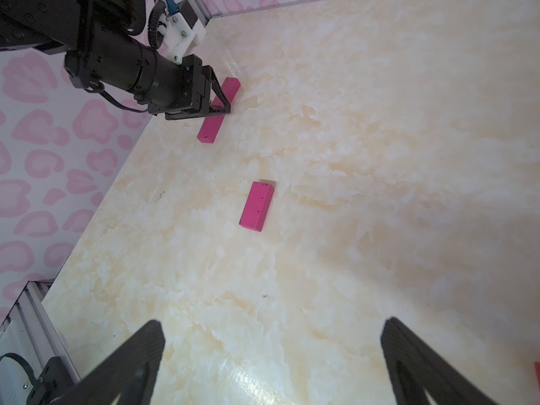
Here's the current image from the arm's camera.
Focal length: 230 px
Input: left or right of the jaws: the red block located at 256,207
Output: Left.
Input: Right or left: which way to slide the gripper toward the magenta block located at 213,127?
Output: Left.
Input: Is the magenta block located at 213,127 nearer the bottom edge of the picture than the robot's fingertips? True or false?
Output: False.
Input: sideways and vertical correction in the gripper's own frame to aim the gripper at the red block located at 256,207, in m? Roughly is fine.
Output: 0.02 m left and 0.05 m down.
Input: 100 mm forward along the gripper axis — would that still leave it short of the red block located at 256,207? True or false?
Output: True.
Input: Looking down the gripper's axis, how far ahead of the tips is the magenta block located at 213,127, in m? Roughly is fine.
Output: 0.35 m.
